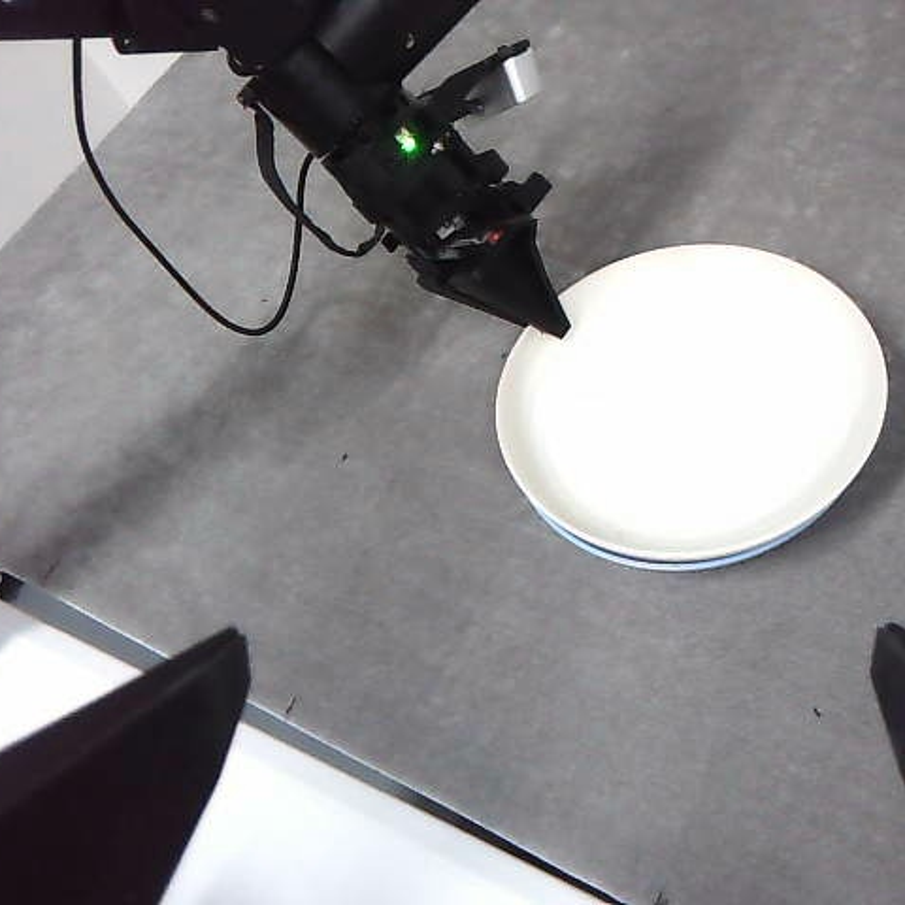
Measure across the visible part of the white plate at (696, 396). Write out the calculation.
Real size ≈ 21.4 cm
Opposite edges: (496, 403), (885, 403)
Apparent size = 885 − 496 = 389 px
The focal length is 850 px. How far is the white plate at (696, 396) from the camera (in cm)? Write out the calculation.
Distance = focal length × real size ÷ apparent size = 850 × 21.4 ÷ 389 = 46.8 cm
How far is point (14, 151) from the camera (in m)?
0.767
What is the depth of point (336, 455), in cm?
54.6
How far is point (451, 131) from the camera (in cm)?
43.4
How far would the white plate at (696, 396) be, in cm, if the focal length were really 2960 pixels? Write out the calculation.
Distance = focal length × real size ÷ apparent size = 2960 × 21.4 ÷ 389 = 162.8 cm
